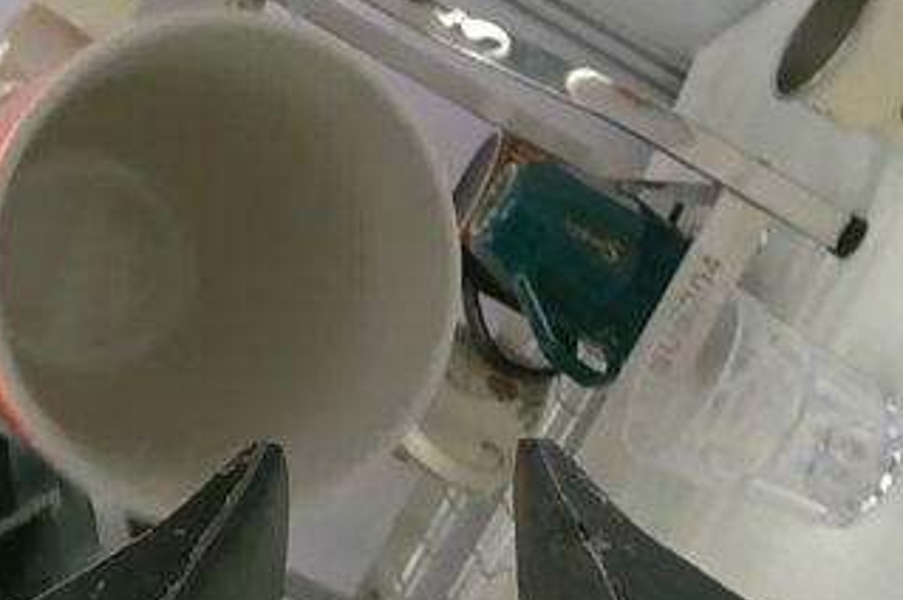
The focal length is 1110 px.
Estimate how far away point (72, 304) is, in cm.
22.4
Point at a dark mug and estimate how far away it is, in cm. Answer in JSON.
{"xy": [570, 244], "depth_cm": 58.9}
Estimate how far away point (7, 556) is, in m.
0.252
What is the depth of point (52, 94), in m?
0.157
